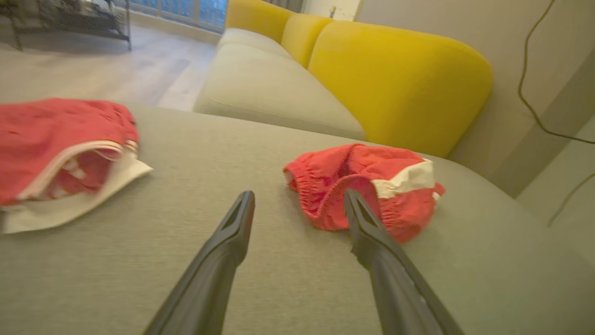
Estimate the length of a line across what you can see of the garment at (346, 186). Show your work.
Actual size ~ 19.2 cm
Opposite edges: (285, 177), (437, 201)
Size in the image = sqrt((437 - 285)**2 + (201 - 177)**2) = 154 px
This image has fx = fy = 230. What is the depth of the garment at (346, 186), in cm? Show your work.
Distance from the camera = focal length * actual size / size in the image = 230 * 19.2 / 154 = 28.7 cm
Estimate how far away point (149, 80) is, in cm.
147.3
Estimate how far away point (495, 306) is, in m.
0.26
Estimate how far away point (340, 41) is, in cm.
117.7
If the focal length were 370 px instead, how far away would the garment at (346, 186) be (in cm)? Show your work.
Distance from the camera = focal length * actual size / size in the image = 370 * 19.2 / 154 = 46.1 cm
